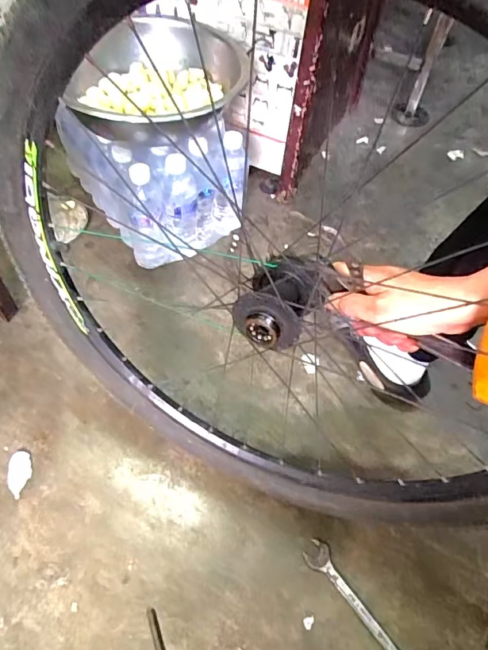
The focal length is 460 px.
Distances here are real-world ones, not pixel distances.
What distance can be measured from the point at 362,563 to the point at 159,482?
11.57 inches

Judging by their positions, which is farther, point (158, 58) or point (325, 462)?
point (158, 58)

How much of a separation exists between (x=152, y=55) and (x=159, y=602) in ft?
2.82

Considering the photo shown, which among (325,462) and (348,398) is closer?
(325,462)

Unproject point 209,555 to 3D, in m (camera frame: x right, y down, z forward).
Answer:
(-0.046, 0.303, 0.630)

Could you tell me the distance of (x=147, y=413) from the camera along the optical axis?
0.66 meters

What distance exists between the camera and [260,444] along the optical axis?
28.15 inches

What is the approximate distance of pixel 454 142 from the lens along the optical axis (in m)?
1.23

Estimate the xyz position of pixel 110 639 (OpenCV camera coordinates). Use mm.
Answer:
(-159, 373, 572)

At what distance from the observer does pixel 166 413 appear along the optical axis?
2.139 ft

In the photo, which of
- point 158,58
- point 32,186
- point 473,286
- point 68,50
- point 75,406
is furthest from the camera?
point 158,58

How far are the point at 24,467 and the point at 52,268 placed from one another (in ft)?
1.01

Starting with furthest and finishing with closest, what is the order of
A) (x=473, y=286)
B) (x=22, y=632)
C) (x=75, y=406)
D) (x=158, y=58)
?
(x=158, y=58) > (x=75, y=406) > (x=22, y=632) > (x=473, y=286)

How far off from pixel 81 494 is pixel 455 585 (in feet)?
1.68

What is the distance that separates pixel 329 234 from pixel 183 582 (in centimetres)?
69.0

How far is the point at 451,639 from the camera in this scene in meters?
0.59

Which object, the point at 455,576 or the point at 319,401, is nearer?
the point at 455,576

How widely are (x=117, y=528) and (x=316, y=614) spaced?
0.28 metres

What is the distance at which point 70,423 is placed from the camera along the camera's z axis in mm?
708

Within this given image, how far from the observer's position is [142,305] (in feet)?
2.78

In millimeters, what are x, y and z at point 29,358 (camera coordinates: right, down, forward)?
(-352, 54, 756)

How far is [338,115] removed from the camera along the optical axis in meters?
1.20

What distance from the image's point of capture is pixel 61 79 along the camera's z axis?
367mm
